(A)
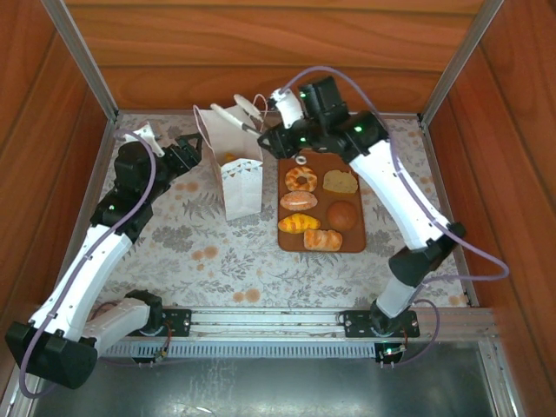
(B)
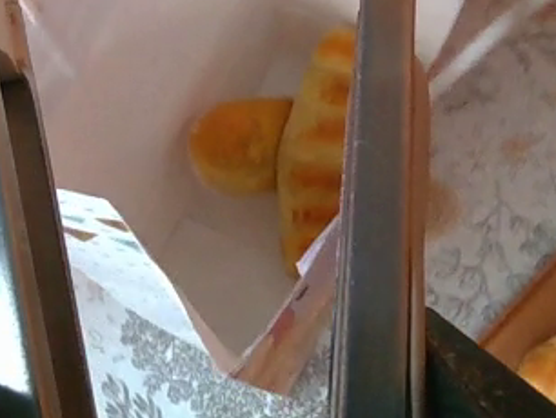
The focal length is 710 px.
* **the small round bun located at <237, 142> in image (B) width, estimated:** 52mm
